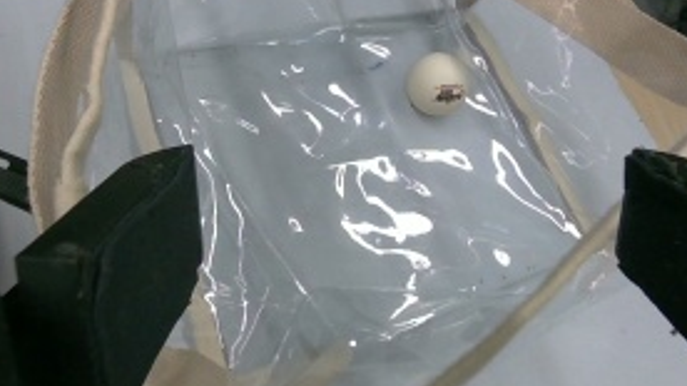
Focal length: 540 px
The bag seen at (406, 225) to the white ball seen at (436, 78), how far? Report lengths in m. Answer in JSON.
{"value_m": 0.092}
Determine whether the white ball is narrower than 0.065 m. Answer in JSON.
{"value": true}
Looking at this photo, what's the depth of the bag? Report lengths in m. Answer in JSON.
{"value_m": 0.320}
